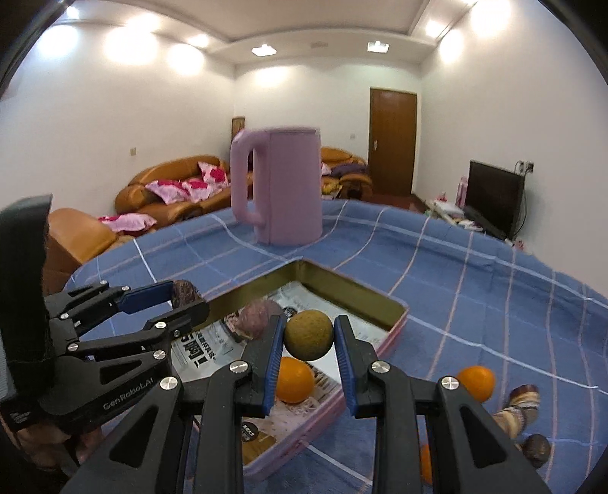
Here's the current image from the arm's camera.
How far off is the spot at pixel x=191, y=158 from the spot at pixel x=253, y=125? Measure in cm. 184.3 cm
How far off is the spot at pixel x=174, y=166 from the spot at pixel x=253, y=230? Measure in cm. 266.2 cm
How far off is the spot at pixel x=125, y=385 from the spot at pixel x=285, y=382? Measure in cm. 11.4 cm
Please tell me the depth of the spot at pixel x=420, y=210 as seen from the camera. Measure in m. 3.325 m
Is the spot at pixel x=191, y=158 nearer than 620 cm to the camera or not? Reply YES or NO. YES
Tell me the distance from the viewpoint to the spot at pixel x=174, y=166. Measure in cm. 237.5 cm
